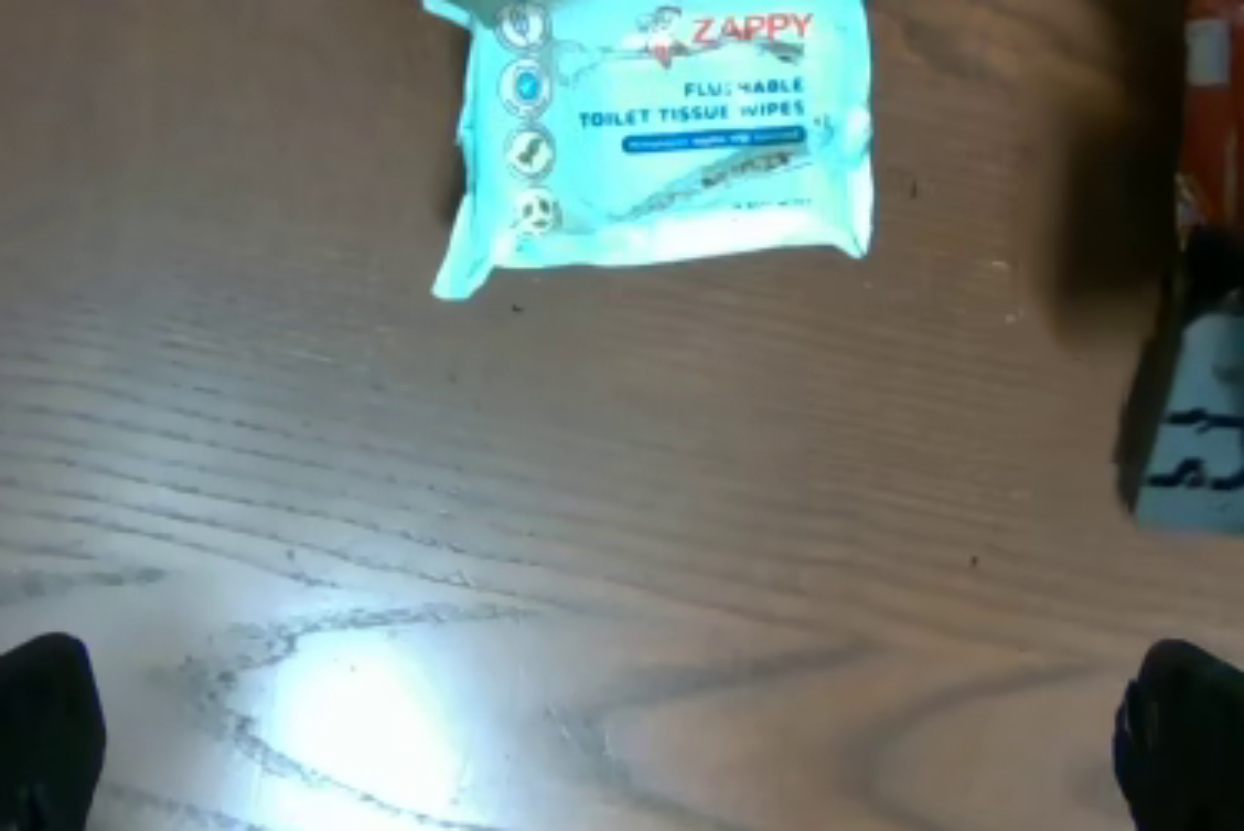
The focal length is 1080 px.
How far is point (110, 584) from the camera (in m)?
0.30
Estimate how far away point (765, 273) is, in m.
0.32
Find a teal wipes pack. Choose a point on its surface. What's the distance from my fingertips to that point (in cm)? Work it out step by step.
Where the fingertips would meet: at (592, 700), depth: about 9.5 cm
Teal wipes pack: at (660, 120), depth: about 27.4 cm
Ahead = object depth - fingertip depth = 27.4 - 9.5 = 17.9 cm
Right of the fingertips: about 1.5 cm
Down from the fingertips: about -8.4 cm
Distance = sqrt(ahead^2 + right^2 + down^2) = sqrt(17.9^2 + 1.5^2 + (-8.4)^2) = 19.8 cm
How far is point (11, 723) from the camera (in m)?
0.09
